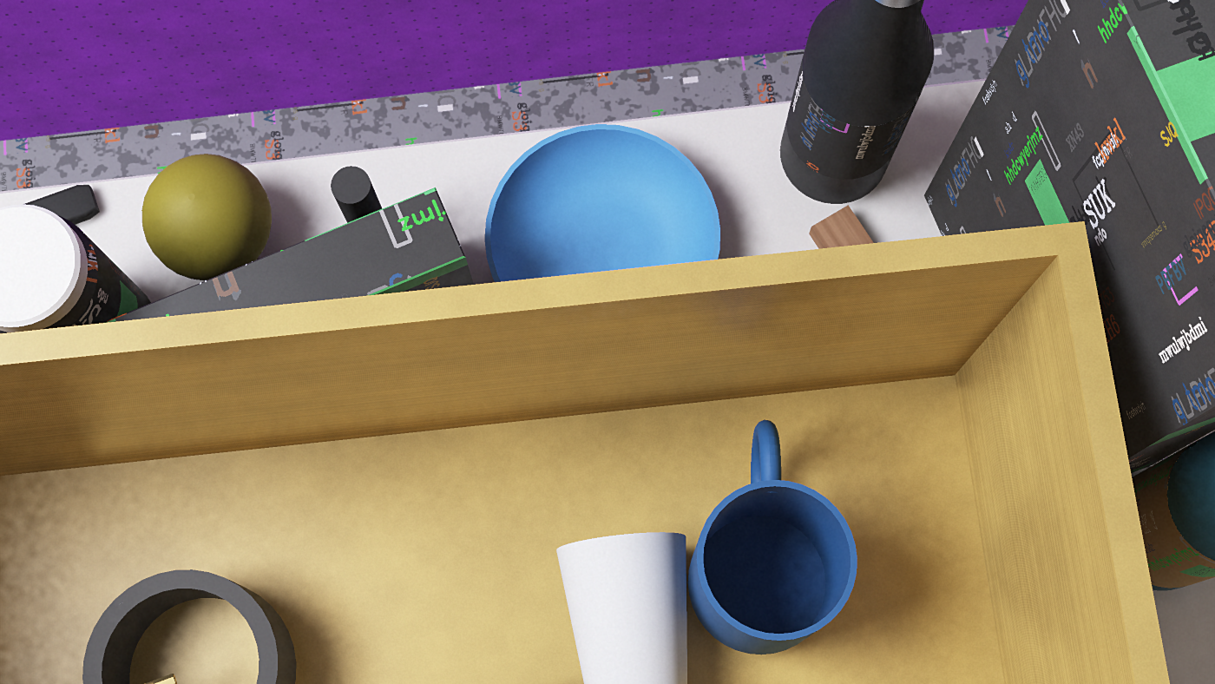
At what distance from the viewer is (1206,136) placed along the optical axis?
593mm

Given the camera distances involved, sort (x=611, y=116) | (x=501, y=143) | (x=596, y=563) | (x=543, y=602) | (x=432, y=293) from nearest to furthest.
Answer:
(x=432, y=293) → (x=596, y=563) → (x=543, y=602) → (x=501, y=143) → (x=611, y=116)

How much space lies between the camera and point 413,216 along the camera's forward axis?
2.692 ft

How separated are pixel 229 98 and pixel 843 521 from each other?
102.6cm

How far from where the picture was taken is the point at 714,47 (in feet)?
5.40

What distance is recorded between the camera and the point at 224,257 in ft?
2.83

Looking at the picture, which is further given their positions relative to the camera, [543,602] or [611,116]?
[611,116]

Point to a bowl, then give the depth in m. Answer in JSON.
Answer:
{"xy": [599, 207], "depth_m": 0.916}

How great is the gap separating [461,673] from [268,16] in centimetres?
79.2

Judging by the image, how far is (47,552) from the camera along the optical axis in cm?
87.3

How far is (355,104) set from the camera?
166.6cm

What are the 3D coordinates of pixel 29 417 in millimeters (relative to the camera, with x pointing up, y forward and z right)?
(-34, 764, -263)

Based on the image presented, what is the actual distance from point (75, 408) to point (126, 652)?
0.15 meters

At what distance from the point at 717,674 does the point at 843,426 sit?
146mm

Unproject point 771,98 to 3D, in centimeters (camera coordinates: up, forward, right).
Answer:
(24.1, 166.4, 16.2)

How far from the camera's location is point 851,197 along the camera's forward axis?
2.993 feet

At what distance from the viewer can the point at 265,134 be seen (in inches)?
65.30

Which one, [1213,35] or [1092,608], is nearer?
[1213,35]
